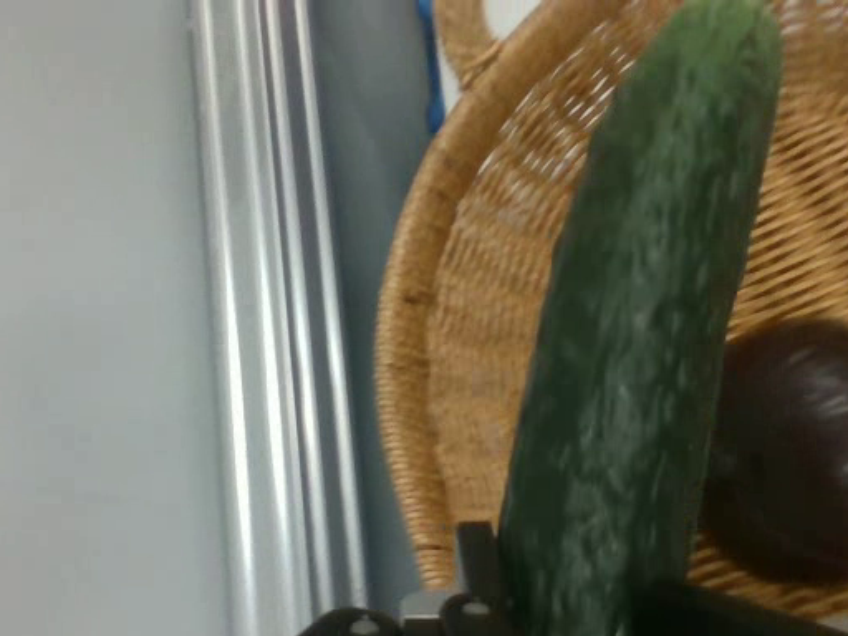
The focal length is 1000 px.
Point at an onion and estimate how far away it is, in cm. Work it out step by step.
Location: (815, 451)
Edge pixels: (812, 320), (812, 583)
Apparent span = 583 - 320 = 263 px
Physical span ≈ 8.0 cm
Depth = focal length × physical span / apparent span = 1000 × 8.0 / 263 = 30.4 cm
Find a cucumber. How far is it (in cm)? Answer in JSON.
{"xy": [641, 381], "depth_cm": 16.1}
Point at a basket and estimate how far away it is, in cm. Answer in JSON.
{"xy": [434, 332], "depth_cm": 38.7}
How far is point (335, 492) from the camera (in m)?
0.591
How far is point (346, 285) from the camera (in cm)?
65.4
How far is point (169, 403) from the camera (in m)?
0.587
